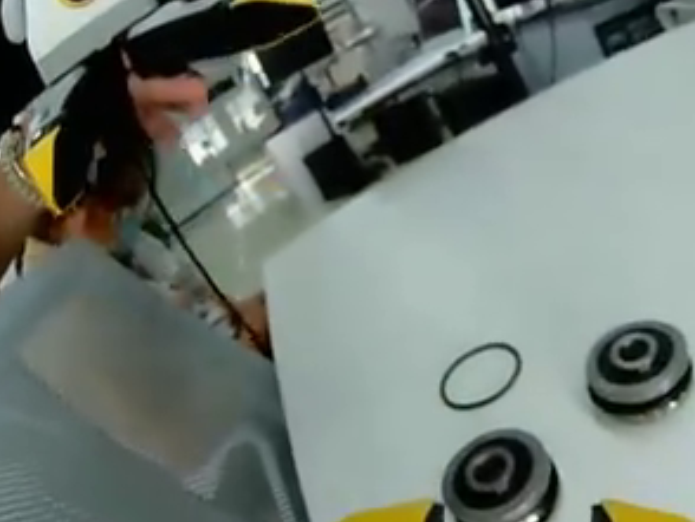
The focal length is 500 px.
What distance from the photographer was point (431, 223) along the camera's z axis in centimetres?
44.4

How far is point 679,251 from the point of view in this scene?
222 millimetres

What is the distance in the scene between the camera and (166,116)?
280 mm

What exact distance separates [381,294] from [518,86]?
64.5 cm

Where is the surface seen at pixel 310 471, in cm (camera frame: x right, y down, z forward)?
(-2.5, 10.9, 25.0)

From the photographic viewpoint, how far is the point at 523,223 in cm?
34.8

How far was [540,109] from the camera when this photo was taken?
0.602 meters

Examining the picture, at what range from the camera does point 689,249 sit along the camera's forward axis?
0.218m

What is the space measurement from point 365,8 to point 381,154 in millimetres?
1907

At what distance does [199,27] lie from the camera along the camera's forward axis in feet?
0.727

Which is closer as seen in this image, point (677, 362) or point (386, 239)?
point (677, 362)

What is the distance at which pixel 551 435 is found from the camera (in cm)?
18.0

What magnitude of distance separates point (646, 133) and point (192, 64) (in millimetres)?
364

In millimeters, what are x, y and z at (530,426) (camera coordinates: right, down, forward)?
(73, 70, 191)

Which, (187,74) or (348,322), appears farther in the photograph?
(348,322)

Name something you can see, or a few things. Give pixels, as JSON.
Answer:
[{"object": "grey mesh chair", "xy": [41, 464]}]

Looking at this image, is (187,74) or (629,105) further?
(629,105)

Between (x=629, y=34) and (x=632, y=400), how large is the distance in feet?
7.158
